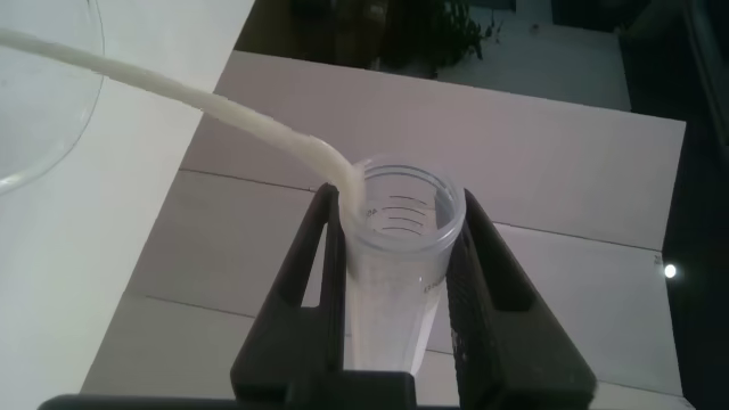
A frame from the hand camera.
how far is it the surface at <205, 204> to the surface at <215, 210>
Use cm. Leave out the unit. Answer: 3.7
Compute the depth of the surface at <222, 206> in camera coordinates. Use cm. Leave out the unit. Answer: 110.8
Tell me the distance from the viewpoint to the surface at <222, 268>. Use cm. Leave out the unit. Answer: 104.6
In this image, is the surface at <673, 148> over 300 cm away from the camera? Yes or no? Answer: no
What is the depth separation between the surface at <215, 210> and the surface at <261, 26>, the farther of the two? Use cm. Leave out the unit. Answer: 150.6
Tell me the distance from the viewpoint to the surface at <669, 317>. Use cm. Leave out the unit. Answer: 105.7
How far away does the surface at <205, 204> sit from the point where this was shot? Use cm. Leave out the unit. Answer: 110.8
